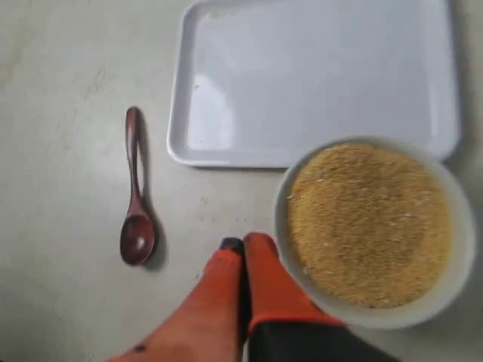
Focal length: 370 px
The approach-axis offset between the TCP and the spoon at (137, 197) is 9.7 inches.
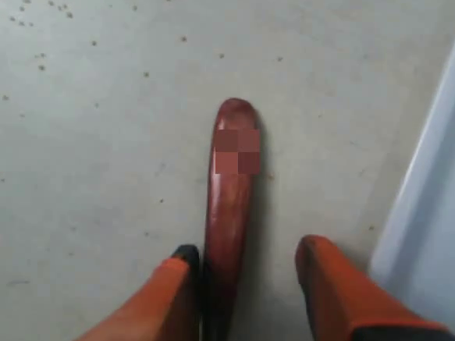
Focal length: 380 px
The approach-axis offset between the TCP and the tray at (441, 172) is 0.4 inches.
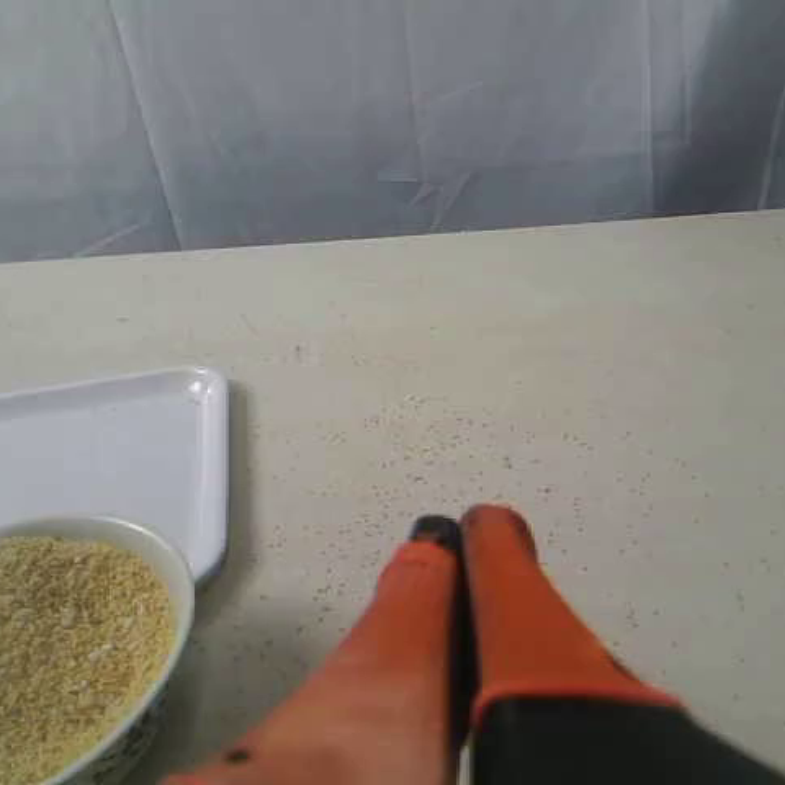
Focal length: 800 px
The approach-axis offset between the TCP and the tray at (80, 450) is 11.8 inches.
